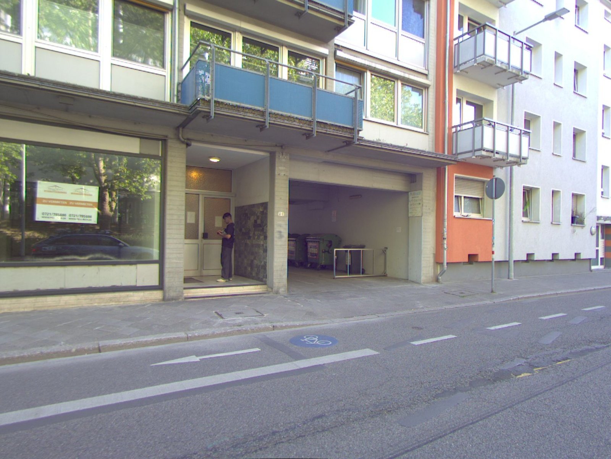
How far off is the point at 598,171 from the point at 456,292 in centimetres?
1418

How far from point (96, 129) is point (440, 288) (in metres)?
9.37

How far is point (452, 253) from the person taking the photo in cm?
1259

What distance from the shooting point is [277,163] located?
30.3 feet

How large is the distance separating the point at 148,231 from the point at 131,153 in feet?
6.15

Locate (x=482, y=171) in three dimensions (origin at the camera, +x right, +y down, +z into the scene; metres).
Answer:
(6.20, -1.97, 13.50)

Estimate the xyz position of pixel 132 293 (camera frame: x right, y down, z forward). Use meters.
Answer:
(-3.56, 1.27, 7.56)

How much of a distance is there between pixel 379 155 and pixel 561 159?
34.5 feet

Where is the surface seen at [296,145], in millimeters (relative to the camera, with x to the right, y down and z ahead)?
(-236, -2029, 9542)

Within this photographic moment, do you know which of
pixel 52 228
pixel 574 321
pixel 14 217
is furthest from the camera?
pixel 52 228

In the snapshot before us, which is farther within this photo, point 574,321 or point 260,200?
point 260,200

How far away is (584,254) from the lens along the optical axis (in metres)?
18.0

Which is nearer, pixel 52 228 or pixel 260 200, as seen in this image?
pixel 260 200

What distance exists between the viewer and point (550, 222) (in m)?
16.0

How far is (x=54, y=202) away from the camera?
22.4 feet

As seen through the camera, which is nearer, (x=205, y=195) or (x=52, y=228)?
(x=205, y=195)

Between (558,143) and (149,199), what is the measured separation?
16470 mm

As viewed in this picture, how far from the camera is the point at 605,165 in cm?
1896

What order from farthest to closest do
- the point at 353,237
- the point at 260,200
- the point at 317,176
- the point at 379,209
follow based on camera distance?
1. the point at 353,237
2. the point at 379,209
3. the point at 317,176
4. the point at 260,200

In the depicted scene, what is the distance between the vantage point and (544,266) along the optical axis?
52.9 feet

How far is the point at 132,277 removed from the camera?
296 inches

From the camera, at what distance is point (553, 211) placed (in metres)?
16.4

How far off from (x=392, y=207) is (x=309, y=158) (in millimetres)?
4215
